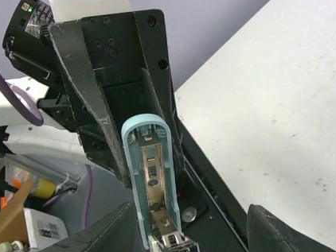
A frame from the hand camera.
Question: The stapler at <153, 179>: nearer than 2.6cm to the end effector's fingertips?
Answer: No.

